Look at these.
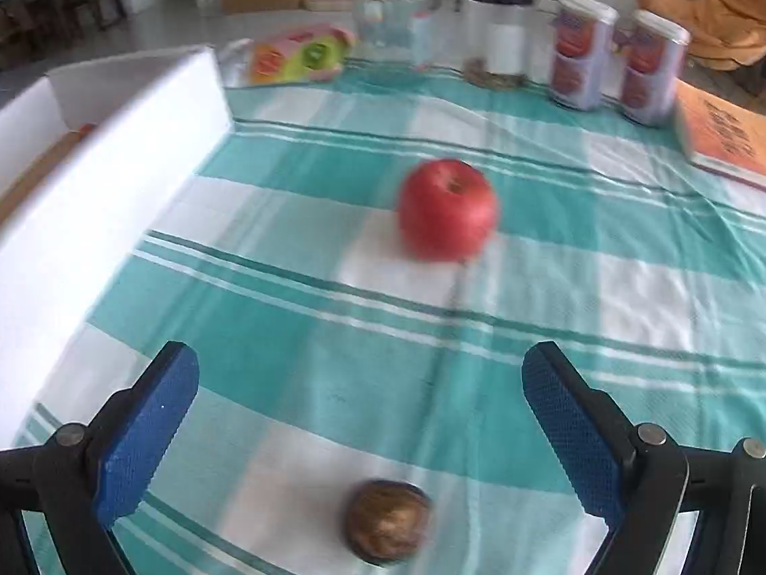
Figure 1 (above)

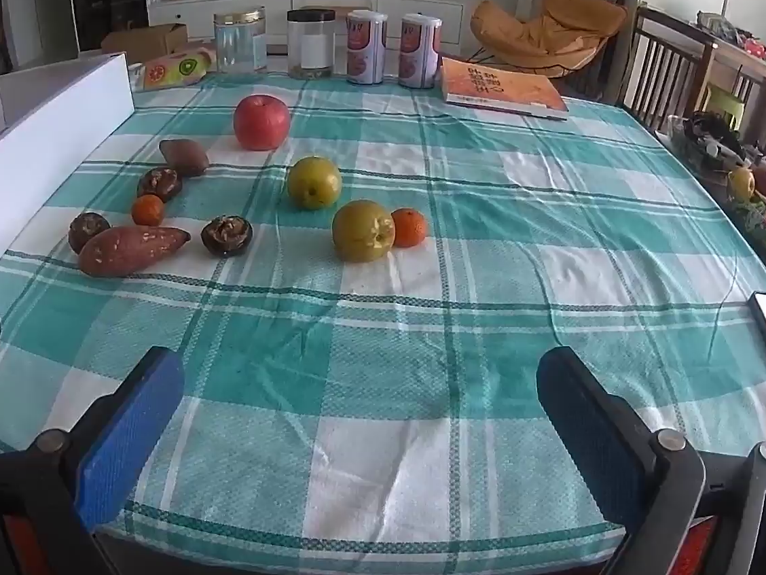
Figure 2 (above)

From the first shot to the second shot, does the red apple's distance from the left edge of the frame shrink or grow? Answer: shrink
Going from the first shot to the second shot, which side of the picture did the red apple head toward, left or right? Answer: left
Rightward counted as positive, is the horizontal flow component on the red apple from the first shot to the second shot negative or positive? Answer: negative
